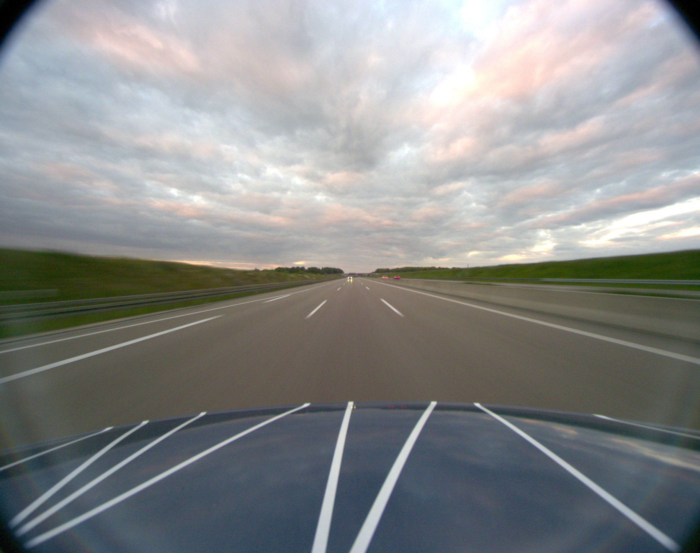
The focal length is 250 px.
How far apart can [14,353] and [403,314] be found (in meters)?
11.5

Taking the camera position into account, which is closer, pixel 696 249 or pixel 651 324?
pixel 651 324

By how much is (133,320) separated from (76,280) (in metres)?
5.97

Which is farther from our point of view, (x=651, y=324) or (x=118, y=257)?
(x=118, y=257)

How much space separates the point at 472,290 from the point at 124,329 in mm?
15820

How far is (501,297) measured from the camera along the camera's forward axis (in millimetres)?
11135

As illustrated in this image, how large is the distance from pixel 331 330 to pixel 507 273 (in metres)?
50.2

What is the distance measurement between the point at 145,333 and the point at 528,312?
13373mm

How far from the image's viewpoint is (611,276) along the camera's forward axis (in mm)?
27845

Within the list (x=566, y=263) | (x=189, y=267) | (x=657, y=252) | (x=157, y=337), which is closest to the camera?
(x=157, y=337)

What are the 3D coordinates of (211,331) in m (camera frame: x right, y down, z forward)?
(-4.52, 1.71, 7.96)

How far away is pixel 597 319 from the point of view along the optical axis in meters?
6.69

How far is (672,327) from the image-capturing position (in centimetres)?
512

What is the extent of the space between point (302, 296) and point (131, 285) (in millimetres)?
11008

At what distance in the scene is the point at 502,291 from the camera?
36.2 ft

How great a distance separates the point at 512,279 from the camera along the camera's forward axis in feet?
125

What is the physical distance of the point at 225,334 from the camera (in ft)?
24.6

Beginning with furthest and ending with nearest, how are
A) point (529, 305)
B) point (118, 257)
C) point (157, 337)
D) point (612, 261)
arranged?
point (612, 261) → point (118, 257) → point (529, 305) → point (157, 337)

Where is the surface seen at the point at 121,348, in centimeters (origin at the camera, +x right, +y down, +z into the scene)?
(-586, 177, 626)

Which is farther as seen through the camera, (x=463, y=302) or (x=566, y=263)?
(x=566, y=263)

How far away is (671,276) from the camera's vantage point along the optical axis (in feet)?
73.9

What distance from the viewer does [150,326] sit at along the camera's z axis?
9053 mm

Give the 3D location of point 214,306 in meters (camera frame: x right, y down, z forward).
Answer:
(-8.56, 1.69, 15.35)
